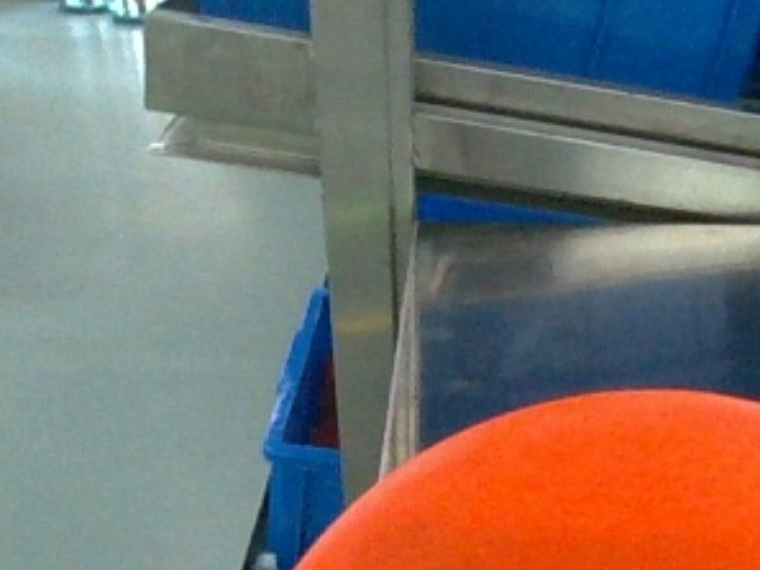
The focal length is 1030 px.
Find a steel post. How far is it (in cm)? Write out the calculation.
Position in the image: (359, 106)
Edge pixels: (316, 124), (411, 119)
Size in pixels = sqrt((411 - 316)**2 + (124 - 119)**2) = 95 px
Actual size ~ 6.3 cm
Depth = focal length * actual size / size in pixels = 1030 * 6.3 / 95 = 68.3 cm
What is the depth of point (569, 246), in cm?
71.2
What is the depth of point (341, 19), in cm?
65.8
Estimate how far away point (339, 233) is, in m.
0.730
